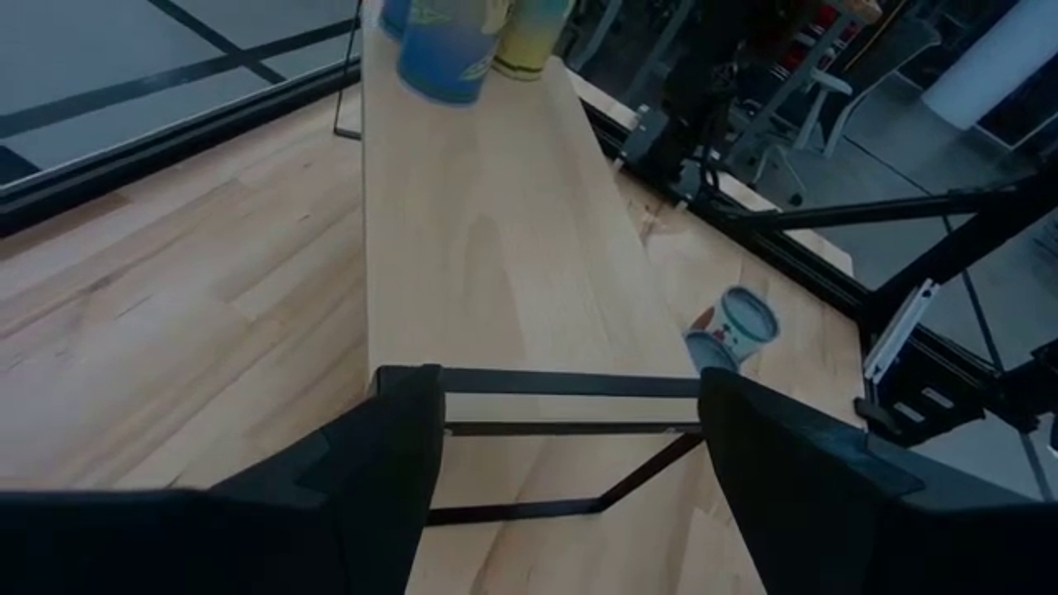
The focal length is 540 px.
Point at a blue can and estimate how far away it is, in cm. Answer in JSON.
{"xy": [453, 27], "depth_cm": 35.4}
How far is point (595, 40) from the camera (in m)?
2.995
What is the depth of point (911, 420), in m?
0.800
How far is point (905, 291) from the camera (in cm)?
71.8
